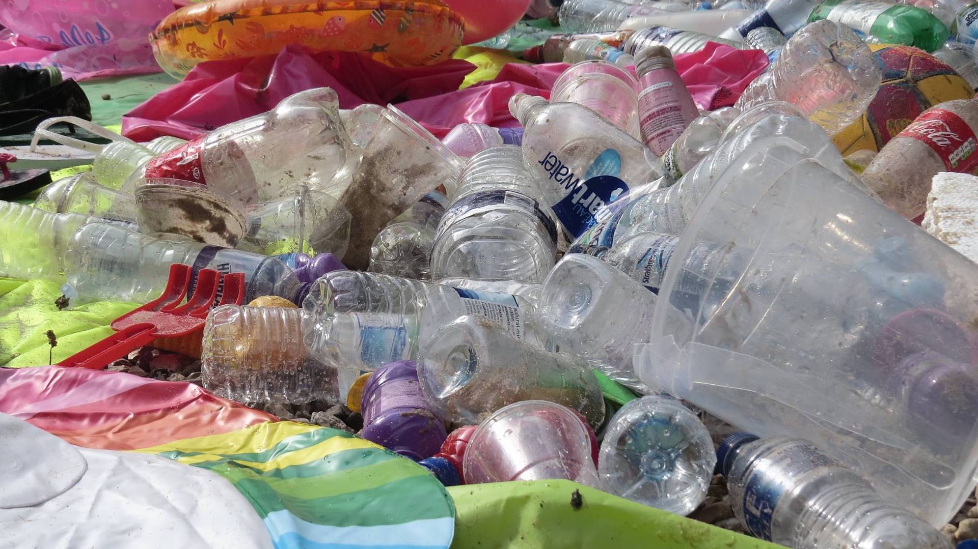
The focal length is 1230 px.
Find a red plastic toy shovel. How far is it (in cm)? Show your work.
Location: (165, 318)
Edge pixels: (61, 366), (244, 276)
Apparent span = sqrt((244 - 61)^2 + (366 - 276)^2) = 204 px
True span ≈ 16.5 cm
Depth = focal length * true span / apparent span = 1230 * 16.5 / 204 = 99.5 cm
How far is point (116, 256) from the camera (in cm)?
109.5
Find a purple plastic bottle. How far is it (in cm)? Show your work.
Location: (400, 412)
Edge pixels: (378, 368), (425, 457)
Apparent span = sqrt((425 - 378)^2 + (457 - 368)^2) = 101 px
True span ≈ 6.8 cm
Depth = focal length * true span / apparent span = 1230 * 6.8 / 101 = 82.8 cm
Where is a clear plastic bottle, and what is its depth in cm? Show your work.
Location: (153, 260)
Edge pixels: (64, 260), (307, 285)
Apparent span = sqrt((307 - 64)^2 + (285 - 260)^2) = 244 px
True span ≈ 21.7 cm
Depth = focal length * true span / apparent span = 1230 * 21.7 / 244 = 109.4 cm
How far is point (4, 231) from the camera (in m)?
1.15
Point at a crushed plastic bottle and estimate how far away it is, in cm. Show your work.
Location: (813, 499)
Edge pixels: (719, 462), (950, 548)
Apparent span = sqrt((950 - 719)^2 + (548 - 462)^2) = 246 px
True span ≈ 14.5 cm
Depth = focal length * true span / apparent span = 1230 * 14.5 / 246 = 72.5 cm
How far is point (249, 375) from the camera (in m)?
0.92
